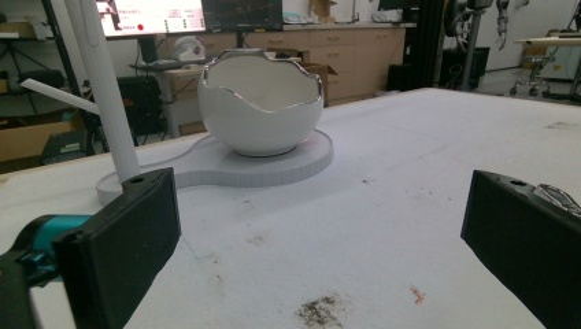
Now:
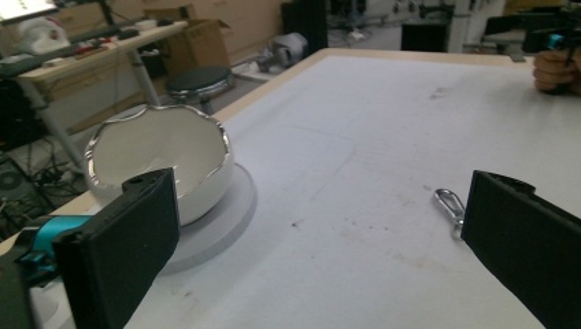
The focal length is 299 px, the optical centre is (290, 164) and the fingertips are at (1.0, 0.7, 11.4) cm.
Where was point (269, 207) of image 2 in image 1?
[343, 166]
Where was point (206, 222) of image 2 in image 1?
[279, 158]
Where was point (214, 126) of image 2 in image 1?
[311, 80]
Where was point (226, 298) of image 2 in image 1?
[281, 211]
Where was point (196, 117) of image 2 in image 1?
[298, 72]
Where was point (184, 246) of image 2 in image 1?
[254, 168]
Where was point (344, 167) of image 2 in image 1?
[429, 156]
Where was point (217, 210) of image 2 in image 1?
[290, 154]
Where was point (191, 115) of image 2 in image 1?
[293, 70]
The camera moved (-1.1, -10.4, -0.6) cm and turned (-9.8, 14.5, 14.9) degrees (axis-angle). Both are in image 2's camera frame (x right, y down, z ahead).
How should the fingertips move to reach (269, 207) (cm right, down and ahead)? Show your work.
In image 1: (343, 166)
Lens distortion: small
Corrected for the turn = (343, 166) rotated by (9.8, -14.5, -14.9) degrees = (260, 111)
Shift in y = 111 - 207 = -96 px
Pixels from centre = 111 - 164 = -53 px
Depth = (focal length * move down - pixels from centre * move ahead) / shift = (299 * (-10.4) - (-53) * (-0.6)) / (-96) = (-3109.6 - 31.8) / (-96) = -3141.4 / (-96) = 32.7 cm
Right of the camera = (x - centre x) * depth / focal length = (269 - 290) * 32.7 / 299 = -2.3 cm
Down from the camera = (y - centre y) * depth / focal length = (207 - 164) * 32.7 / 299 = 4.7 cm
Offset = (right, down, depth) - fingertips = (-2.3, 4.7, 32.7) - (1.0, 0.7, 11.4) = (-3.3, 4.0, 21.3) cm
If I closed now, would that point be between the fingertips? no
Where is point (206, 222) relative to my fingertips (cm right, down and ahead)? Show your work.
In image 1: (279, 158)
Lens distortion: small
Corrected for the turn = (279, 158) rotated by (9.8, -14.5, -14.9) degrees = (192, 119)
Shift in y = 119 - 222 = -103 px
Pixels from centre = 119 - 164 = -45 px
Depth = (focal length * move down - pixels from centre * move ahead) / shift = (299 * (-10.4) - (-45) * (-0.6)) / (-103) = (-3109.6 - 27) / (-103) = -3136.6 / (-103) = 30.5 cm
Right of the camera ≈ -8.7 cm
Down from the camera ≈ 6.0 cm
Offset = (right, down, depth) - fingertips = (-8.7, 6.0, 30.5) - (1.0, 0.7, 11.4) = (-9.7, 5.3, 19.1) cm
If I closed now, would that point be between the fingertips? no
